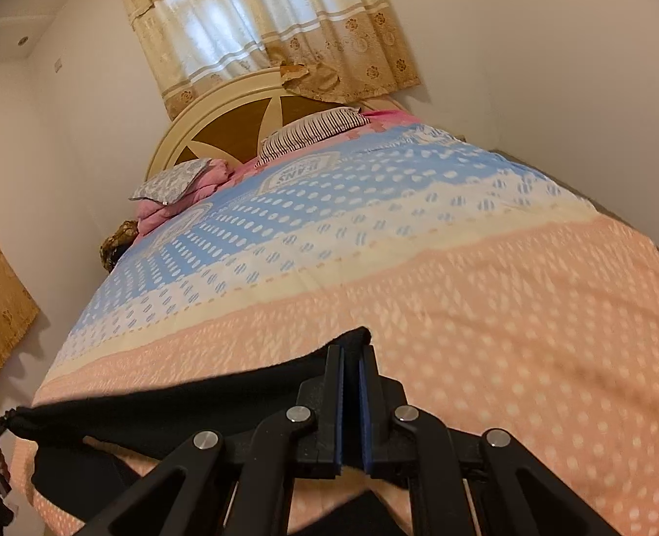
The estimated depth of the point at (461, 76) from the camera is 58.9 in.
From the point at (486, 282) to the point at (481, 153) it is 19.0 in.
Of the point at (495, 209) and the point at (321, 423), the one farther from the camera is the point at (495, 209).
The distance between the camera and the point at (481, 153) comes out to 24.5 in.
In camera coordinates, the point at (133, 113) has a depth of 59.0 in.
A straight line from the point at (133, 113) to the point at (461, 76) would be 84.6 in long.
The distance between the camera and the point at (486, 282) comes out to 11.5 in.
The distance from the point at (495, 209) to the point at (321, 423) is 17.7 in.
